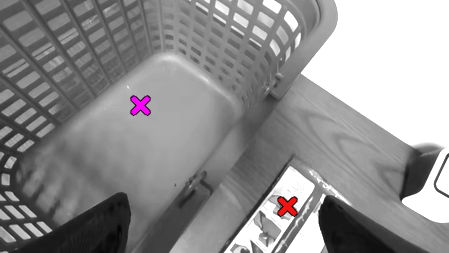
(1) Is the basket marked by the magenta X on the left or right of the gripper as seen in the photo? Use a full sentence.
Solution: For alignment with the basket marked by the magenta X, the direction of travel is left.
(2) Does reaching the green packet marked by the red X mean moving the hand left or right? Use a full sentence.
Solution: In this image, the green packet marked by the red X sits on the gripper's right.
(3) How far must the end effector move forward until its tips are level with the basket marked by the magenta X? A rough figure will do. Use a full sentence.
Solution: The along-axis distance from the fingertips to the basket marked by the magenta X works out to 33 cm.
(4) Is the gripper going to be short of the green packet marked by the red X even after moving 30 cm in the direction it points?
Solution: No.
